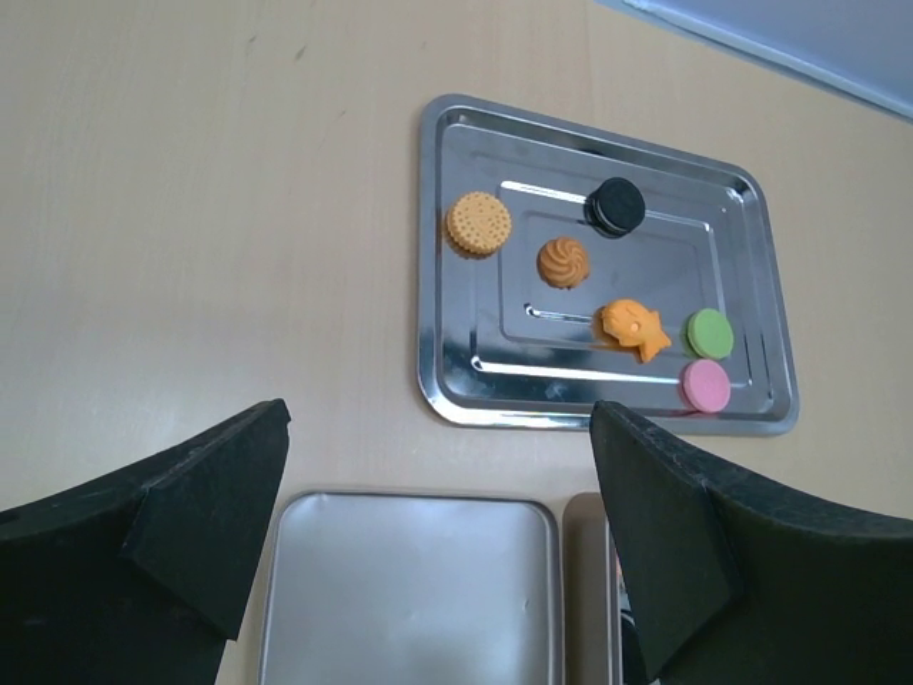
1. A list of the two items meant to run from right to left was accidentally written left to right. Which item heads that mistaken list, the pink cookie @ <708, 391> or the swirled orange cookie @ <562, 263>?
the swirled orange cookie
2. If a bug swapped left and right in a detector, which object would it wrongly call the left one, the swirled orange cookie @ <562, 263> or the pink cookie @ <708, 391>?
the pink cookie
